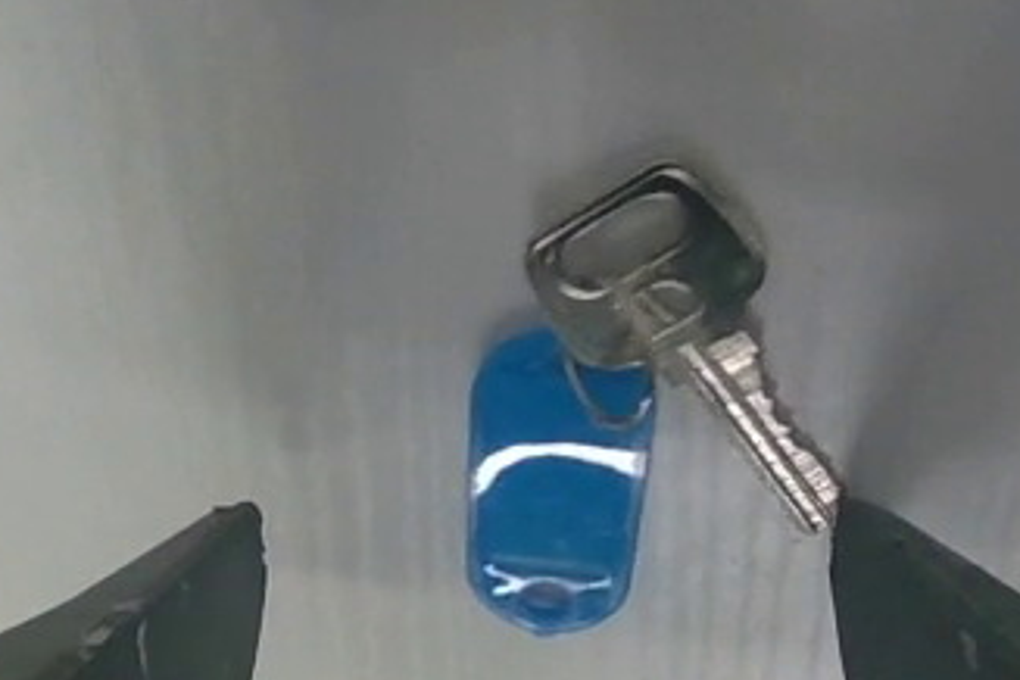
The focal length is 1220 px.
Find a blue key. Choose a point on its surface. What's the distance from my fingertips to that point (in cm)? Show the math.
Where the fingertips would meet: pixel (544, 525), depth ≈ 14.9 cm
Blue key: pixel (563, 428), depth ≈ 14.6 cm
Forward = object depth - fingertip depth = 14.6 - 14.9 = -0.3 cm
Right of the fingertips ≈ 0.2 cm
Down from the fingertips ≈ -1.2 cm
Distance = √(forward² + right² + down²) = √((-0.3)² + 0.2² + (-1.2)²) = 1.3 cm
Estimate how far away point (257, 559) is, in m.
0.145
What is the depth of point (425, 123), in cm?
13.3
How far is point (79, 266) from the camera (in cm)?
15.4
